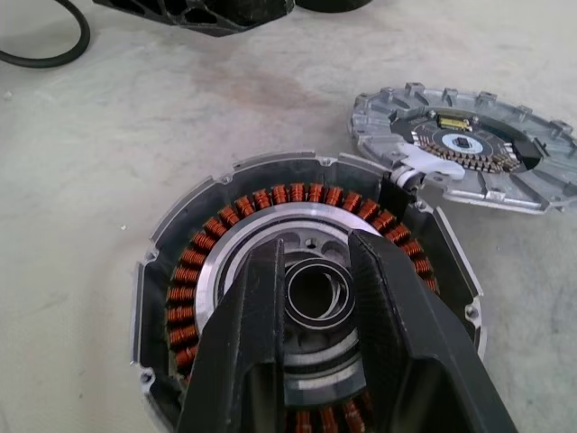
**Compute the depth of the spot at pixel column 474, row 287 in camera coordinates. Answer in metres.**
Roughly 0.09m.

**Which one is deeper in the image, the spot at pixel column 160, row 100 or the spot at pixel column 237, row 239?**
The spot at pixel column 160, row 100 is the farther one.

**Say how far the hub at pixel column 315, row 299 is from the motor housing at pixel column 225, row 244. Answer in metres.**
About 0.03m, straight-line.

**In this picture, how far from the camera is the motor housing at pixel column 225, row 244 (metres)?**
The camera is 0.10m from the motor housing at pixel column 225, row 244.

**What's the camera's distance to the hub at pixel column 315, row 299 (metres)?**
Somewhere near 0.10m.

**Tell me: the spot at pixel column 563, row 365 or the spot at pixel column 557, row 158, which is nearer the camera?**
The spot at pixel column 563, row 365 is nearer the lens.

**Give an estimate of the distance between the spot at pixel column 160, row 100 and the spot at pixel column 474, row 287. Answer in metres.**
Approximately 0.16m.

